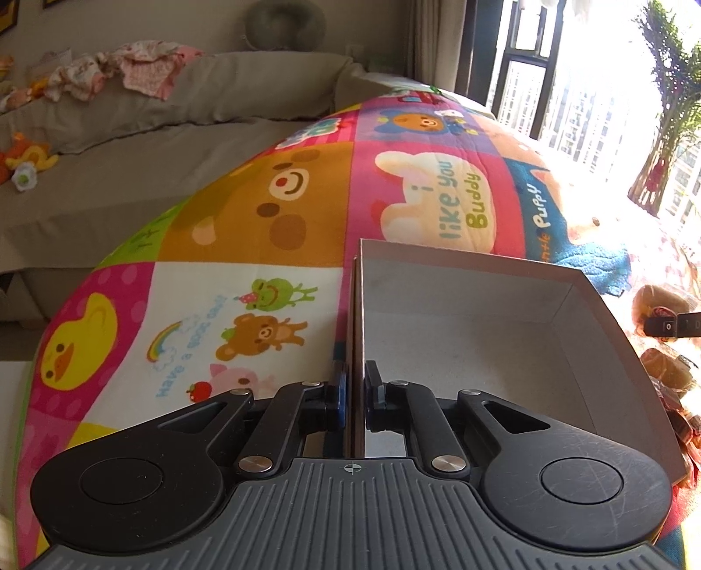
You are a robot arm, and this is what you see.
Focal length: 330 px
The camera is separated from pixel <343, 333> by 24.1 cm.
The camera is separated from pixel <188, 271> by 29.6 cm.
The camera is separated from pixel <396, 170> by 34.7 cm.
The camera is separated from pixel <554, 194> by 36.3 cm.
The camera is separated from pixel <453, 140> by 40.2 cm.
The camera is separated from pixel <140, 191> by 59.9 cm.
